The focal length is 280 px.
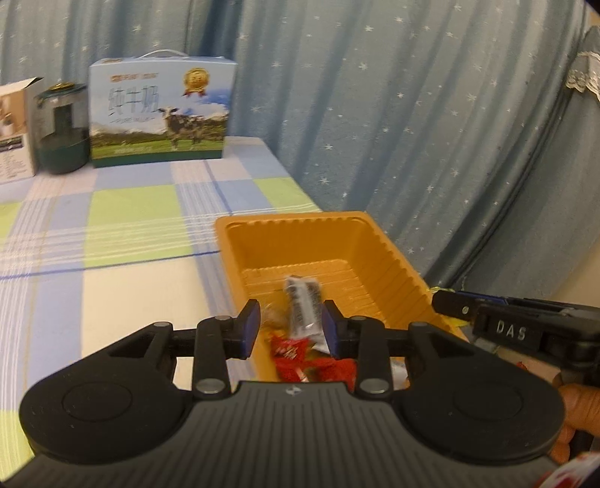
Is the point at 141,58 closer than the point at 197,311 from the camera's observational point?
No

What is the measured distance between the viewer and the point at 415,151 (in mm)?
883

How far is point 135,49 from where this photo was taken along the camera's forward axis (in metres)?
0.546

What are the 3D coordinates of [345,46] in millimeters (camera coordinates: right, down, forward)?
(136, -497, 602)

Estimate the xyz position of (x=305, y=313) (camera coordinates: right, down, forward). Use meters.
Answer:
(0.013, 0.079, 0.285)

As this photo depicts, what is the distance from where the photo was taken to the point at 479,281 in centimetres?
98.4

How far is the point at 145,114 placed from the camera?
422 millimetres

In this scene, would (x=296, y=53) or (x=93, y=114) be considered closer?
(x=93, y=114)

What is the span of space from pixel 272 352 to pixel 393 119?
797mm

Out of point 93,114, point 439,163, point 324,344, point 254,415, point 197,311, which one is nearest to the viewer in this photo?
point 254,415

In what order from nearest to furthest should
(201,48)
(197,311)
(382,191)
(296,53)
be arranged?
(197,311) < (201,48) < (296,53) < (382,191)

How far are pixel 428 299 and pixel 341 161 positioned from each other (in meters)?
0.612

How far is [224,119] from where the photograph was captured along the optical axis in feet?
1.651

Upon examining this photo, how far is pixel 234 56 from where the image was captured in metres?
0.561

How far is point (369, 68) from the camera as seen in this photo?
0.642 meters

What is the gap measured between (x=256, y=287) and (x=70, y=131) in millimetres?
455

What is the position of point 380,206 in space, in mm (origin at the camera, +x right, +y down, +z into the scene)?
(339, -120, 1047)

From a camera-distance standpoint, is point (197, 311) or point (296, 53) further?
point (296, 53)

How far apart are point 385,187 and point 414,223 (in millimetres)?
187

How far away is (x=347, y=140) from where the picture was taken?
2.544 feet

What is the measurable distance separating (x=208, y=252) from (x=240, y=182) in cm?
19.3

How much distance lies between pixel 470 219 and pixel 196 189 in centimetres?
112.7

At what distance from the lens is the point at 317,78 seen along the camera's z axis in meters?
0.651
